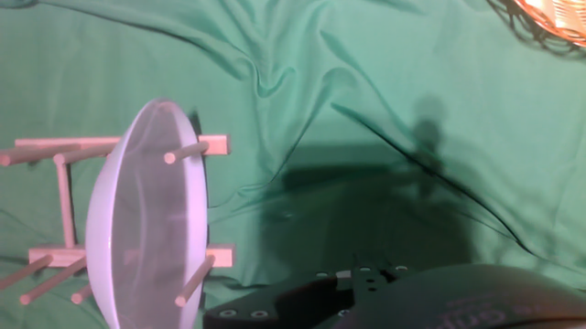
<question>Estimate how far from the lens the point at (x=174, y=302) is.</question>
<answer>0.356 m</answer>
<question>Does the point at (x=172, y=251) fall at a range of less than 0.18 m from the camera? Reply YES or NO.</question>
<answer>NO</answer>
<question>How much distance separates the camera from the point at (x=55, y=239)?</question>
<answer>0.438 m</answer>
<question>Has the point at (x=492, y=258) got more than 0.3 m of space between it and the camera? Reply YES or NO.</question>
<answer>YES</answer>
<question>what is distance of the point at (x=233, y=270) to the camera</question>
<answer>0.435 m</answer>
<question>i need the depth for the point at (x=227, y=264)</question>
<answer>0.422 m</answer>
<question>What's the z-distance of the point at (x=166, y=96) from the camera?</question>
<answer>0.409 m</answer>
<question>distance from the point at (x=55, y=239) to the point at (x=492, y=258)?</question>
<answer>0.452 m</answer>
